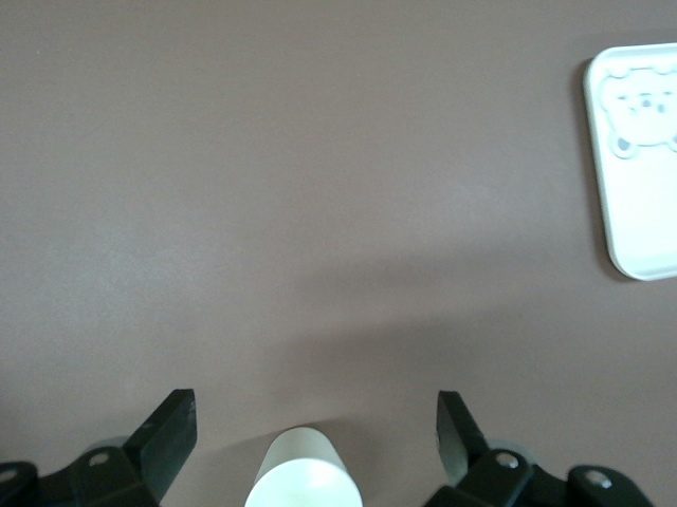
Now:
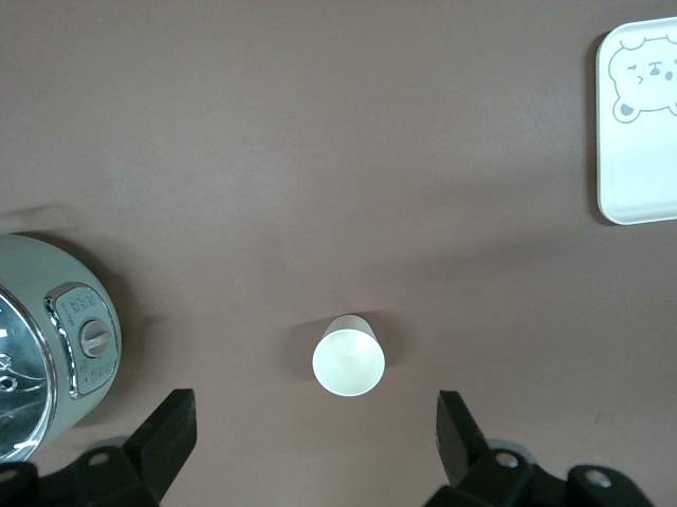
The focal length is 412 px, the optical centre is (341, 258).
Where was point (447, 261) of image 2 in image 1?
[434, 338]
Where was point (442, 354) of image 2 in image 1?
[436, 475]
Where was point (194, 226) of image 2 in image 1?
[55, 302]
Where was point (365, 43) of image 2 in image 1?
[311, 56]
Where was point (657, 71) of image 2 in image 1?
[648, 102]
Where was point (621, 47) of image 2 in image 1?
[608, 75]
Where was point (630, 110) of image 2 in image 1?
[628, 144]
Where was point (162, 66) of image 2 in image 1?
[17, 69]
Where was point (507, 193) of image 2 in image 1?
[501, 244]
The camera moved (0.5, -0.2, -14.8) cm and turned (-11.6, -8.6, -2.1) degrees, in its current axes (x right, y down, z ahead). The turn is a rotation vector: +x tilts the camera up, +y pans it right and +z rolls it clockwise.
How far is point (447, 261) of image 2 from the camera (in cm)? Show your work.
In image 1: (434, 338)
Lens distortion: small
Corrected for the turn = (434, 338) rotated by (11.6, 8.6, 2.1) degrees = (498, 260)
Disparity in x = 498 − 447 = 51 px
Pixels from centre = 498 − 341 = 157 px
Depth = (focal length × move right − pixels from centre × move ahead) ÷ disparity = (412 × 0.5 − 157 × (-14.8)) ÷ 51 = (206 − (-2323.6)) ÷ 51 = 2529.6 ÷ 51 = 49.6 cm
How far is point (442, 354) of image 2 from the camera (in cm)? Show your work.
In image 1: (436, 475)
Lens distortion: small
Corrected for the turn = (436, 475) rotated by (11.6, 8.6, 2.1) degrees = (487, 388)
Disparity in x = 487 − 442 = 45 px
Pixels from centre = 487 − 341 = 146 px
Depth = (focal length × move right − pixels from centre × move ahead) ÷ disparity = (412 × 0.5 − 146 × (-14.8)) ÷ 45 = (206 − (-2160.8)) ÷ 45 = 2366.8 ÷ 45 = 52.6 cm
